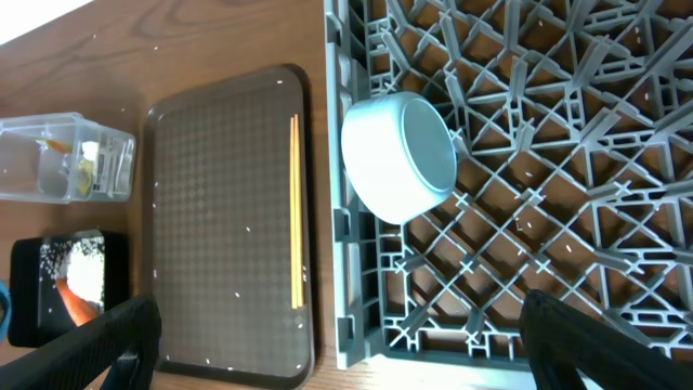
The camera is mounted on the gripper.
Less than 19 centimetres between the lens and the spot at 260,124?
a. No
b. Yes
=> a.
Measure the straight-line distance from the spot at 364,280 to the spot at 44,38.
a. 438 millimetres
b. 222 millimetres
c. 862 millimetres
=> c.
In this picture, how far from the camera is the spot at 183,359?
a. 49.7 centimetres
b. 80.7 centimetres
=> a.
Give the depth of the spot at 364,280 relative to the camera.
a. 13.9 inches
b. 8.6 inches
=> a.
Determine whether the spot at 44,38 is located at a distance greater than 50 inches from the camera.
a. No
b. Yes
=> a.
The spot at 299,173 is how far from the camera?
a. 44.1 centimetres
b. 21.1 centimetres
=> a.
